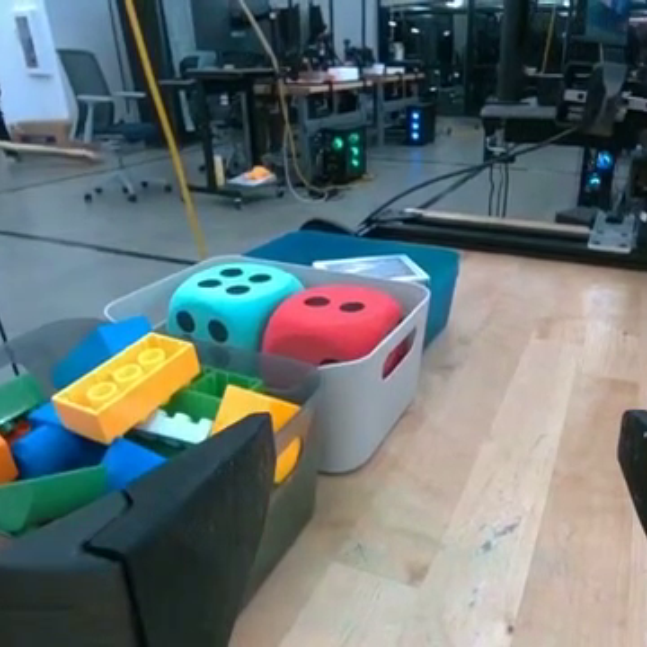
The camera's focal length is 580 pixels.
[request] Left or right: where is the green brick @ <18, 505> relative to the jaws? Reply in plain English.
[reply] To center on the green brick @ <18, 505>, the arm must translate left.
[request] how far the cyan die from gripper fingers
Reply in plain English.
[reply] From the fingertips, the distance to the cyan die comes to 316 mm.
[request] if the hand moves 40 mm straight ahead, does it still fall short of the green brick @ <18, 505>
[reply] Yes
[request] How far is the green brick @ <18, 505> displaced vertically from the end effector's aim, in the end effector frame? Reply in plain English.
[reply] In the gripper frame, the vertical correction needed to align with the green brick @ <18, 505> is 91 mm down.
